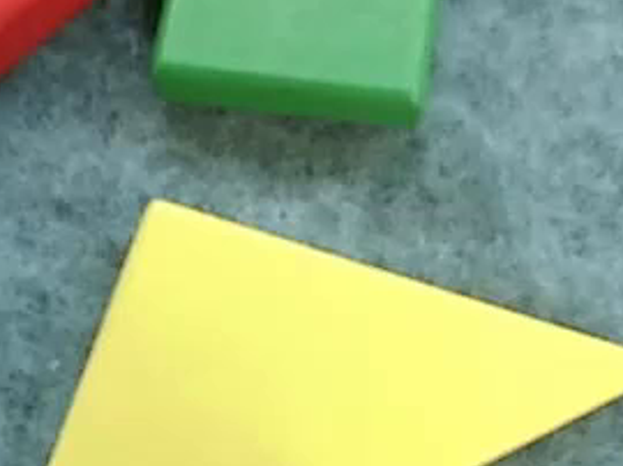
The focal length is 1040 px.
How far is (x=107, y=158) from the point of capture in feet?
0.460

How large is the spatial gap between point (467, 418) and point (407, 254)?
0.025m

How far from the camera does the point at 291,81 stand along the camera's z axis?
132 mm

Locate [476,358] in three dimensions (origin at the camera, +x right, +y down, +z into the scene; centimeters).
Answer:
(2.0, 1.5, 12.4)

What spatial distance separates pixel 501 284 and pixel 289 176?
0.032m

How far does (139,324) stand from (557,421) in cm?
5.2

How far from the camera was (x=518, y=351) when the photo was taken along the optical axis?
0.125 m

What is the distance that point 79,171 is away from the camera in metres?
0.140

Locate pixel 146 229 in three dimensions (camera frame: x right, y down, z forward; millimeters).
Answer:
(-20, 0, 130)

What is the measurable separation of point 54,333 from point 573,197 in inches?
2.79

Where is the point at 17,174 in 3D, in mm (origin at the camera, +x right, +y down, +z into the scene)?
(-39, -8, 140)

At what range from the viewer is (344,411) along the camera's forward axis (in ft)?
0.407

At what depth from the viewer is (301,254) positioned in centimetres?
12.8

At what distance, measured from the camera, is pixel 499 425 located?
0.122 metres

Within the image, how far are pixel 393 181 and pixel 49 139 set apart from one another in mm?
46

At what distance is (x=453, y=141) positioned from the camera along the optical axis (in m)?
0.142

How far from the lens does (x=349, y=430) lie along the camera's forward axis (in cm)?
12.3

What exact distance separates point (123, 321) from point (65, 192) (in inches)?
0.86
